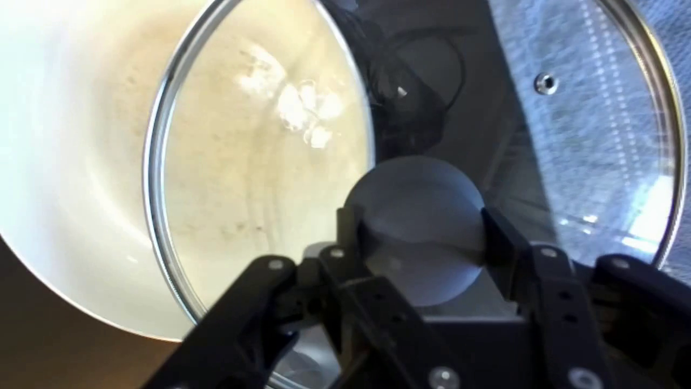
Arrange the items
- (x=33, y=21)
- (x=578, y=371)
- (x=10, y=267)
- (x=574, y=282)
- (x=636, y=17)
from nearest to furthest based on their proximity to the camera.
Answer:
(x=578, y=371) → (x=574, y=282) → (x=636, y=17) → (x=33, y=21) → (x=10, y=267)

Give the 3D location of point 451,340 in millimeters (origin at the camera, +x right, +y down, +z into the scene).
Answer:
(23, 33, 89)

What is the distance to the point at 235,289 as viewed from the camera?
0.349 ft

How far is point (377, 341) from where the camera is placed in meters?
0.083

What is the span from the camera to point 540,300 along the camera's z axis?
9.6 centimetres

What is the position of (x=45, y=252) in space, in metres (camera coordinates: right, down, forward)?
(-0.197, 0.037, 0.259)

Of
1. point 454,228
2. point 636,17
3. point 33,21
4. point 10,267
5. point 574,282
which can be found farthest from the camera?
point 10,267

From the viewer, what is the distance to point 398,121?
0.295 m

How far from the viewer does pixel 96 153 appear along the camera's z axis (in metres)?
0.277

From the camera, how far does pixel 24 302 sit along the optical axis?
343 mm

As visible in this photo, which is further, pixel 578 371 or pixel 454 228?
pixel 454 228

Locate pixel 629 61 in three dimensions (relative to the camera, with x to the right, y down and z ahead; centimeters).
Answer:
(18.9, -9.0, 26.6)

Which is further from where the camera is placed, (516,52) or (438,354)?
(516,52)

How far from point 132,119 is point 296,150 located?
11.4 cm

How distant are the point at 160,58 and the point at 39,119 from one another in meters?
0.085

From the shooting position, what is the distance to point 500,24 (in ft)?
0.884

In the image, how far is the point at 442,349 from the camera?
0.251ft

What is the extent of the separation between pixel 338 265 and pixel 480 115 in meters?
0.208

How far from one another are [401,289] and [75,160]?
24.7 centimetres

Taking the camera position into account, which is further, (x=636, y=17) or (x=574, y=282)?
(x=636, y=17)

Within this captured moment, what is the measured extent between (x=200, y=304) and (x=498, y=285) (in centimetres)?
16.4

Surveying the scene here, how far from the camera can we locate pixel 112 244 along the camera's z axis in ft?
0.932

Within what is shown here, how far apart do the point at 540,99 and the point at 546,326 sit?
0.233m
